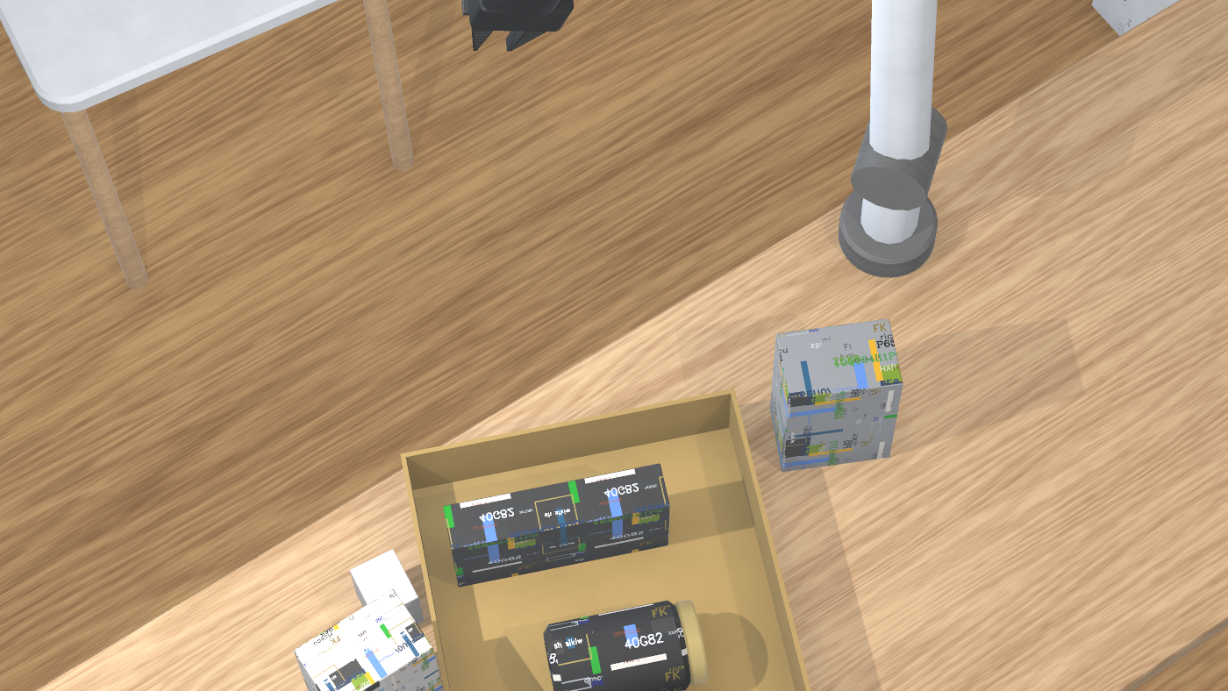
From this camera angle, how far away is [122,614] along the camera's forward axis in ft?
10.40

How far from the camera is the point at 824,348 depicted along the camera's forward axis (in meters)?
2.24

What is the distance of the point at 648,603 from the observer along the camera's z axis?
7.535 ft

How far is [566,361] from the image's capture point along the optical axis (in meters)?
3.31

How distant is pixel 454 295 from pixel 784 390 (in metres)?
1.18

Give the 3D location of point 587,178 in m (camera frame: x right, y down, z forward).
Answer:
(-0.035, -0.220, 3.434)

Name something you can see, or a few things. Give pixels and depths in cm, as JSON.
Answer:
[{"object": "jar", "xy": [628, 650], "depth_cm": 219.6}]

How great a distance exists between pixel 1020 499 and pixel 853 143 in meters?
1.19

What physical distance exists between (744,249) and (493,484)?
3.599 feet

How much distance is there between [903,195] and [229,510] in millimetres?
1220

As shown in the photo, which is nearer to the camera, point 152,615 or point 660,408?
point 660,408

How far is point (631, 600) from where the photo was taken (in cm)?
229.8

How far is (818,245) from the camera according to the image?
245.9 cm

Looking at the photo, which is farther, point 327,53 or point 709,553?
point 327,53

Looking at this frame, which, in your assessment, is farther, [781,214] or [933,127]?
[781,214]

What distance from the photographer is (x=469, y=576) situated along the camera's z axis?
228.6cm

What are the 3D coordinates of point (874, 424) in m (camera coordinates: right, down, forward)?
(0.229, 0.070, 2.290)

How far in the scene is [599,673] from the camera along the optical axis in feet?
7.20
